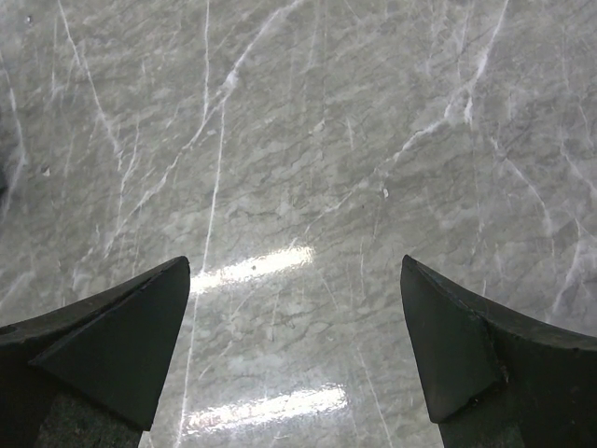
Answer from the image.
Q: What's the extra depth of pixel (298, 39) beyond pixel (381, 248)? Tell me briefly.
A: Just about 4.6 cm.
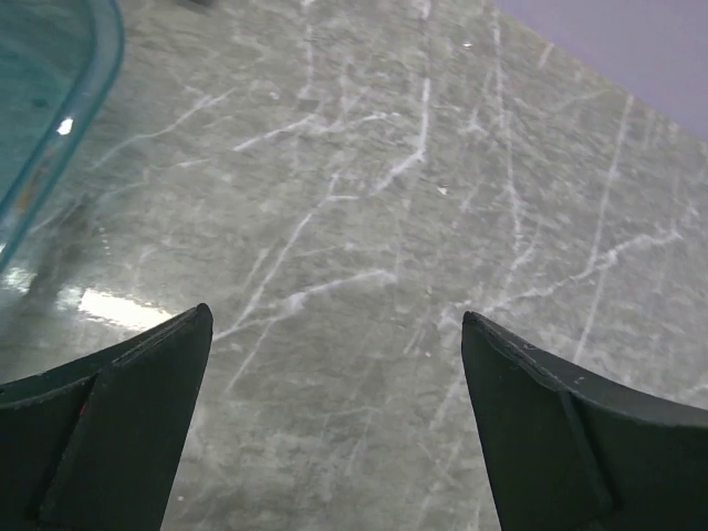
Q: What's the extra depth of pixel (549, 37) beyond pixel (403, 297)? Tell me briefly.
A: Just about 18.7 cm.
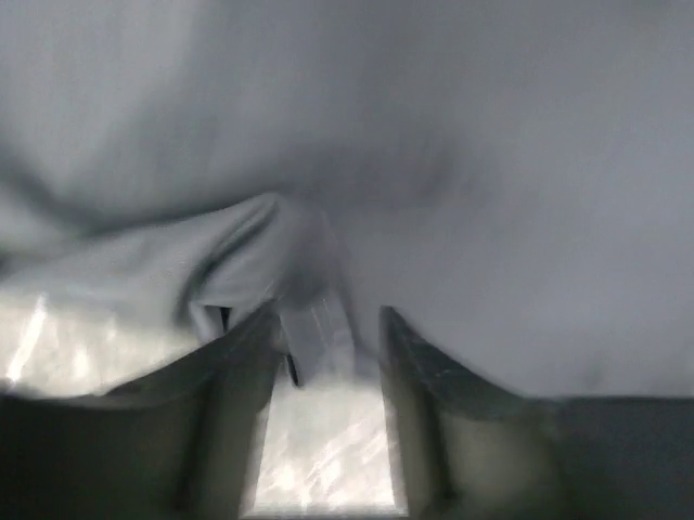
Q: What's the extra depth of pixel (565, 287) beyond pixel (317, 151)? Tell me briefly.
A: Just about 7.0 cm.
